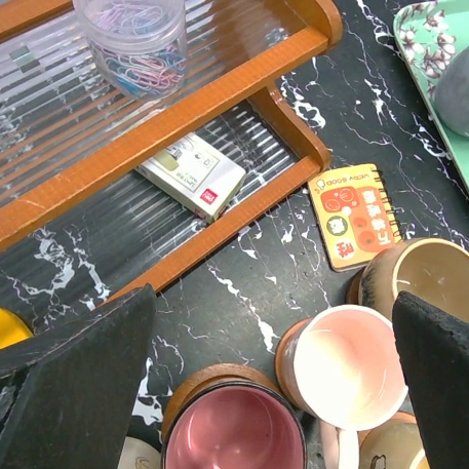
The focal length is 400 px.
From the jaws, the wooden rack at <239, 72> is off to the left as seen in the photo.
For it to be horizontally centred in the picture, the tan mug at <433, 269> would have to travel to the left.
The vertical direction in the picture that takes the tan mug to the wooden rack at <239, 72> is up.
